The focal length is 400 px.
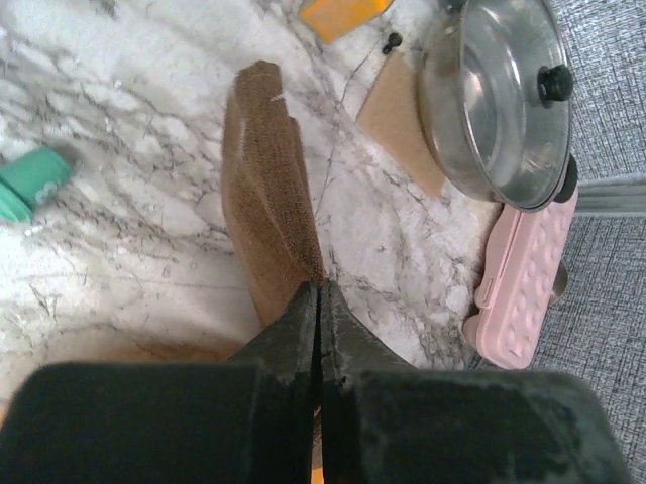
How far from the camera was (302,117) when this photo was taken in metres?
0.37

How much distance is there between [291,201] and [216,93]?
21.0 cm

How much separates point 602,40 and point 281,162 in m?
0.54

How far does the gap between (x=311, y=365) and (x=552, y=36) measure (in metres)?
0.57

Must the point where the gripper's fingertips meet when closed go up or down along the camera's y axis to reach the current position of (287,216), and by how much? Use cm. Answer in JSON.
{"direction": "up", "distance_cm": 2.9}

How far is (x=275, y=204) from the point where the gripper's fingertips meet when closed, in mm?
38

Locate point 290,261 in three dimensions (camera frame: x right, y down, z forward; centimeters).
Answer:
(-1.4, 0.7, 16.1)

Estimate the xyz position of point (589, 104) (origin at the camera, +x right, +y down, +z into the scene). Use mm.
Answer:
(380, -201, 563)

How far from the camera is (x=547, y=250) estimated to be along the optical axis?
0.55 metres

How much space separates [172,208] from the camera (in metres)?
0.31

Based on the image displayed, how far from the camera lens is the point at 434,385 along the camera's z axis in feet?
0.10

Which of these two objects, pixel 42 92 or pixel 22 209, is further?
pixel 42 92

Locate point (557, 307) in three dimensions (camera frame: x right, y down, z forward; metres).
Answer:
(0.357, 0.096, 0.604)

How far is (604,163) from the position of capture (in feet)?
2.06

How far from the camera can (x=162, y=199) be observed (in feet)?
1.00

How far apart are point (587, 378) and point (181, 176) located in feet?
1.84

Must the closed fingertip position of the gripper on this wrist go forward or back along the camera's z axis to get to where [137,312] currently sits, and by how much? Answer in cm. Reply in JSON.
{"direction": "forward", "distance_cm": 14.9}

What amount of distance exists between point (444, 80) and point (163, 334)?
13.66 inches

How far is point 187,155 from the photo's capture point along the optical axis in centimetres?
31.3

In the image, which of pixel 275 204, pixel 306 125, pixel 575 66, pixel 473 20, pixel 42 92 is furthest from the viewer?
pixel 575 66

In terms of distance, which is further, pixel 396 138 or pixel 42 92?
pixel 396 138

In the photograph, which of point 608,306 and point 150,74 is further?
point 608,306

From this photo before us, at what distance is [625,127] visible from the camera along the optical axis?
1.852ft

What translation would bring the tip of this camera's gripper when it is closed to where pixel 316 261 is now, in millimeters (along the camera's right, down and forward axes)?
(2, -11, 9)

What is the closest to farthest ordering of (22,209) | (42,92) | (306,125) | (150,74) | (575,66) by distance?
(22,209) < (42,92) < (150,74) < (306,125) < (575,66)

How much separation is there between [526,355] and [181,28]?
0.54 meters

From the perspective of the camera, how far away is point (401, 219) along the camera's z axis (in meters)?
0.46
